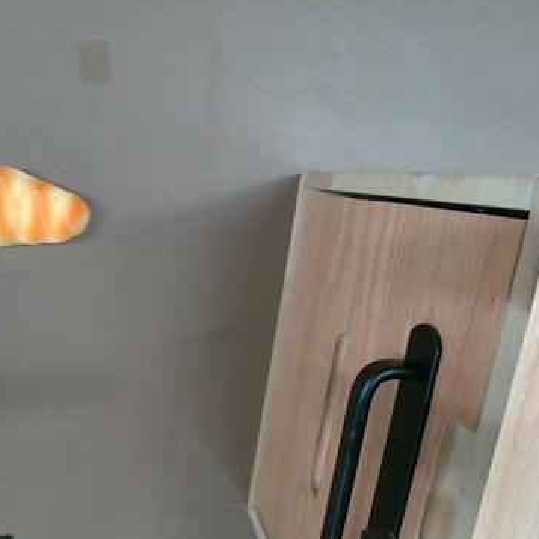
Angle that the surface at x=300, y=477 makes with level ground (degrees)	89
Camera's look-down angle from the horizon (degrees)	73
